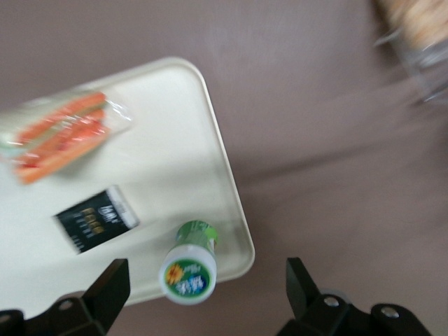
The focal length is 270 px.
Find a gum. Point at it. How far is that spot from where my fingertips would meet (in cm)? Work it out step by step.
Where the fingertips would meet: pixel (210, 261), depth ≈ 15.5 cm
Gum: pixel (190, 269), depth ≈ 25.0 cm
Forward = object depth - fingertip depth = 25.0 - 15.5 = 9.5 cm
Right of the fingertips ≈ -2.5 cm
Down from the fingertips ≈ 4.1 cm
Straight-line distance = √(forward² + right² + down²) = √(9.5² + (-2.5)² + 4.1²) = 10.6 cm
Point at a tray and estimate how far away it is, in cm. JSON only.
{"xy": [162, 162], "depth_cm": 31.4}
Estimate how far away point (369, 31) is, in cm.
28.2
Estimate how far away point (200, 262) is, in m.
0.248
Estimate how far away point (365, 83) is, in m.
0.294
